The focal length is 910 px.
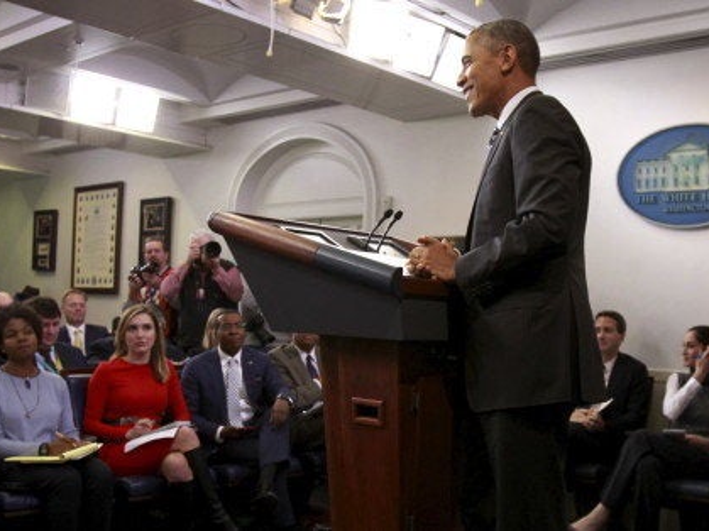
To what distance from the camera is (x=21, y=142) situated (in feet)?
31.0

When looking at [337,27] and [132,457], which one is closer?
[132,457]

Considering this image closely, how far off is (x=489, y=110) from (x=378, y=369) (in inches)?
20.8

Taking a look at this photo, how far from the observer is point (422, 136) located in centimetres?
636

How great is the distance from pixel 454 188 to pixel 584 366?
4697mm

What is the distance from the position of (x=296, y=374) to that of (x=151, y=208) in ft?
13.0

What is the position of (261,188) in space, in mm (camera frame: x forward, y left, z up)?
(7625, 782, 647)

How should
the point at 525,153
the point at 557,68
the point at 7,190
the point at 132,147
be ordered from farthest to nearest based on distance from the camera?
the point at 7,190
the point at 132,147
the point at 557,68
the point at 525,153

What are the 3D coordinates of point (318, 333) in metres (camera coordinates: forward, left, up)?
(1.61, 0.06, -0.12)

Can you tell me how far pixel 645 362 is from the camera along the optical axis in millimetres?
5291

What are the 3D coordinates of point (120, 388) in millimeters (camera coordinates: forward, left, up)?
(3870, 1001, -526)

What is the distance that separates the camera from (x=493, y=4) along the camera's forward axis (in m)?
5.32

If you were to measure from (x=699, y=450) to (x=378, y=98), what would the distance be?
283cm

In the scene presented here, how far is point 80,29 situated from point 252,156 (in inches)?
86.4

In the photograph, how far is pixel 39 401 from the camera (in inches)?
139

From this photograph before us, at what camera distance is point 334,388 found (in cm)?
165

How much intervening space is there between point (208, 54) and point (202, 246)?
1.22 metres

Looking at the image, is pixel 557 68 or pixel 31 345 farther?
pixel 557 68

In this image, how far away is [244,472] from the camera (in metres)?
4.19

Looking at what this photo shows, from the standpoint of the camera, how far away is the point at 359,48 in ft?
16.4

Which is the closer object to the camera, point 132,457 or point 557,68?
point 132,457

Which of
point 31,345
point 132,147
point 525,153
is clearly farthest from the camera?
point 132,147

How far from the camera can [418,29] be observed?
5.19 metres
